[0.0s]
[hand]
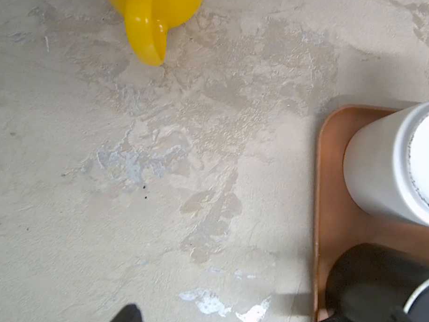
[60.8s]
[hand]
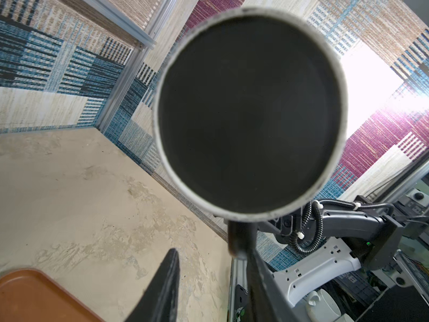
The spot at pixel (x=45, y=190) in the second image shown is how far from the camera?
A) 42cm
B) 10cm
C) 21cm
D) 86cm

A) 42cm

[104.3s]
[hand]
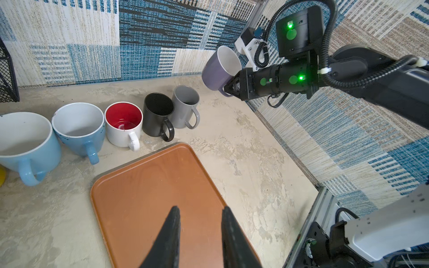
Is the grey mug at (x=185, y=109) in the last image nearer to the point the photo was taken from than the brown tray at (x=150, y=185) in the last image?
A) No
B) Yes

A) No

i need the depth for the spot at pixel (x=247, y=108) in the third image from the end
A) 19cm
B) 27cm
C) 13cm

B) 27cm

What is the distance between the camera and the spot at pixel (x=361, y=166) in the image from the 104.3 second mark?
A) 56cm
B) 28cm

A) 56cm

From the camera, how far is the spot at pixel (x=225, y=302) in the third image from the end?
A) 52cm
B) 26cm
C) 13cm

B) 26cm

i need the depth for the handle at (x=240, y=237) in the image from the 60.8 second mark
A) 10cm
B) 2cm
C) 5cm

A) 10cm

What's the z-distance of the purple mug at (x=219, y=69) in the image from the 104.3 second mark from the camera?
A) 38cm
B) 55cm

A) 38cm

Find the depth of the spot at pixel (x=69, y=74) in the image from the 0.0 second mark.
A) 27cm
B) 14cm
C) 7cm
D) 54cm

A) 27cm

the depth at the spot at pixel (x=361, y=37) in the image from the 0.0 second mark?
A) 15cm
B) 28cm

B) 28cm

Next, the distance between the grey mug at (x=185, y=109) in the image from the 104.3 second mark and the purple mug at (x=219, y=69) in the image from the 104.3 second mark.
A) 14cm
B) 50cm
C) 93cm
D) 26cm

A) 14cm

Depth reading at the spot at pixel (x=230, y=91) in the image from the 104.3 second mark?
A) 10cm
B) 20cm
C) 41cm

C) 41cm

